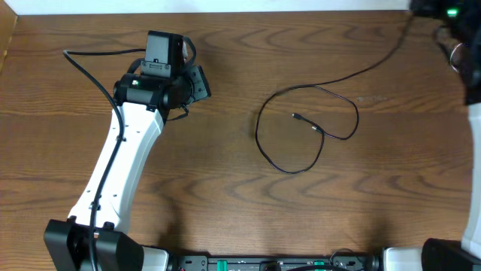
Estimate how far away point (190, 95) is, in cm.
66.9
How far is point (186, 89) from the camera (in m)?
0.637
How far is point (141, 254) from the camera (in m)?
0.483
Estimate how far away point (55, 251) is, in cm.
41.4
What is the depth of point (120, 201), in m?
0.430
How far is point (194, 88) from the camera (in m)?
0.679
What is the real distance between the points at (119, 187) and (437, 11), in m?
0.510
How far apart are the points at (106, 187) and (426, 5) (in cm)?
51.2
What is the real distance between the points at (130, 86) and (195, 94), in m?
0.187
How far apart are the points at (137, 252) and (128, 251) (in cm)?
3.7
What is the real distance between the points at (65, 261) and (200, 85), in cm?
38.2
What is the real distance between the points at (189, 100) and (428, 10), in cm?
43.6
